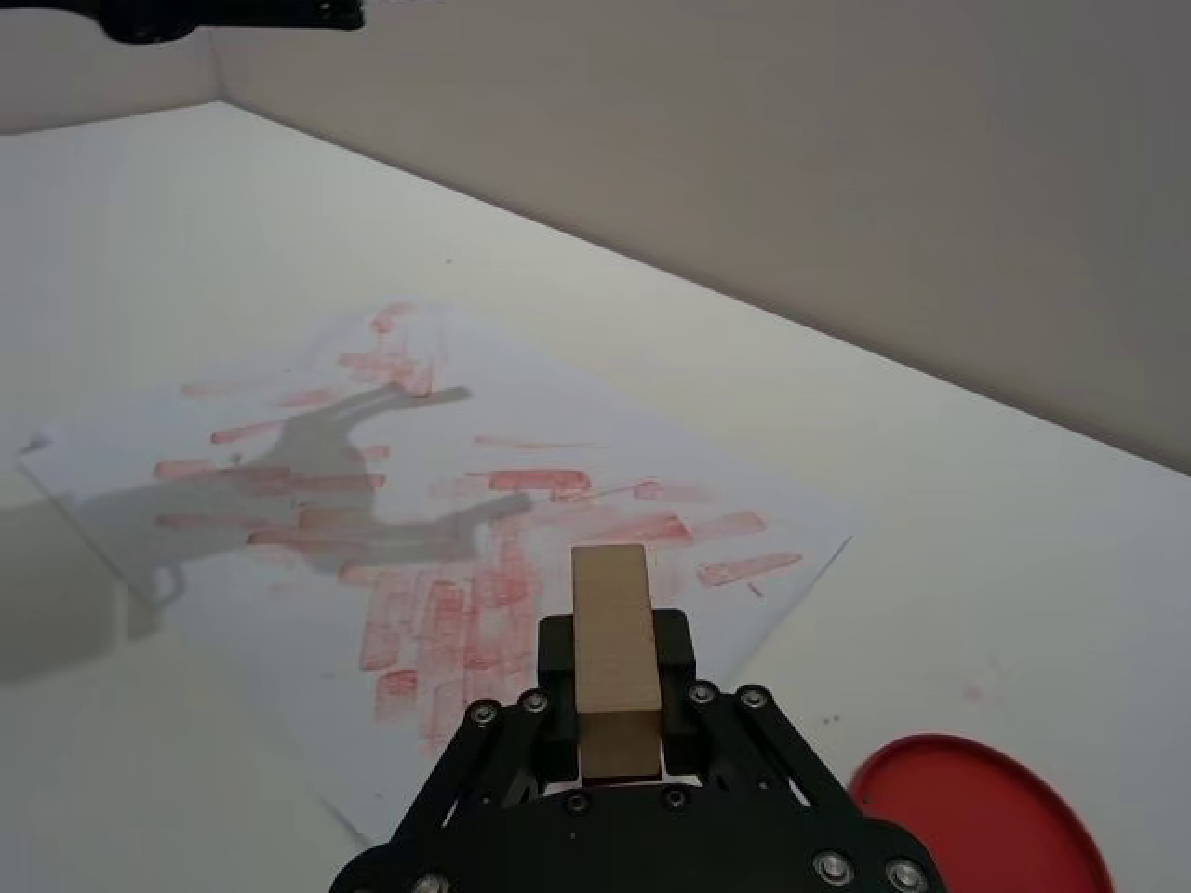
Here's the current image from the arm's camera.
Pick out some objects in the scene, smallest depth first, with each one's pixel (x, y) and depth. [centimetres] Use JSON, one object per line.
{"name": "red plate", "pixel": [989, 825], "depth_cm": 19.2}
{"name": "white paper sheet", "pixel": [369, 533], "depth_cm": 27.8}

